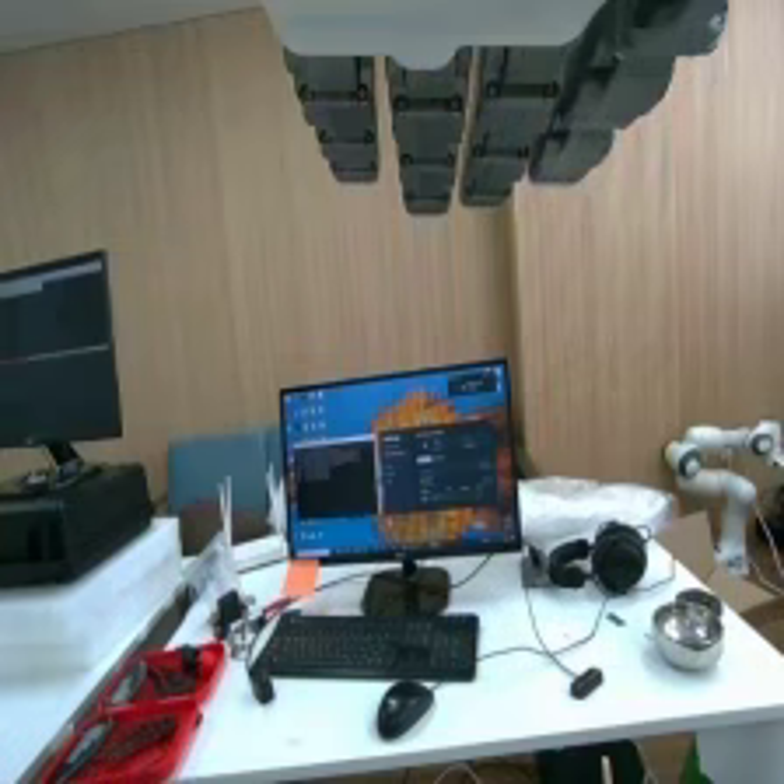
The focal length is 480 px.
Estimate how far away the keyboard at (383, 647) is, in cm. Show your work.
Real size: about 43.3 cm
Endpoints: (268, 645), (474, 649)
Apparent size = sqrt((474 - 268)^2 + (649 - 645)^2) = 206 px
Depth = focal length * real size / apparent size = 480 * 43.3 / 206 = 100.9 cm
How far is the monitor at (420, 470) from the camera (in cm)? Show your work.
Real size: about 52.7 cm
Endpoints: (288, 480), (511, 464)
Apparent size = sqrt((511 - 288)^2 + (480 - 464)^2) = 224 px
Depth = focal length * real size / apparent size = 480 * 52.7 / 224 = 112.9 cm
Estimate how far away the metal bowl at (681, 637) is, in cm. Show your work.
Real size: about 10.8 cm
Endpoints: (656, 637), (722, 637)
Apparent size = 722 - 656 = 66 px
Depth = focal length * real size / apparent size = 480 * 10.8 / 66 = 78.5 cm
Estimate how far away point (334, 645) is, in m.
0.980
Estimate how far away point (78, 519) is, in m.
1.080
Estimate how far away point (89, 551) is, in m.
1.093
